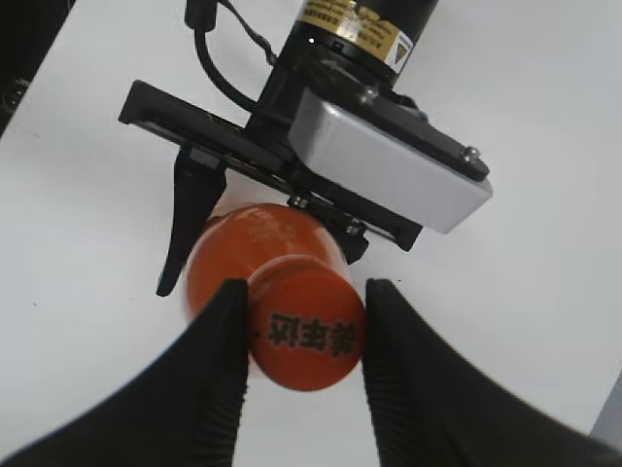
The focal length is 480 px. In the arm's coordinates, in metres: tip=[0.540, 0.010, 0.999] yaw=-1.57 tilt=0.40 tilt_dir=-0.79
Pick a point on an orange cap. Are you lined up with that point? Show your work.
Orange cap: at (309, 336)
Going straight down, the gripper lands at: (308, 316)
Gap right in the image ≈ -0.004 m
Gap up in the image ≈ 0.000 m
Image right, in the arm's axes = (cos(yaw), sin(yaw)) = (cos(-1.57), sin(-1.57)) = (0.001, -1.000)
Image up, in the arm's axes = (-sin(yaw), cos(yaw)) = (1.000, 0.001)
Move = gap right × image right + gap up × image up = -0.004 × (0.001, -1.000) + 0.000 × (1.000, 0.001) = (0.000, 0.004) m
Goal = tip + move = (0.540, 0.010) + (0.000, 0.004) = (0.540, 0.014) m
Distance to move = √(0.000² + 0.004²) = 0.004 m
Lined up (within 0.02 m)? 0.004 < 0.02, so yes
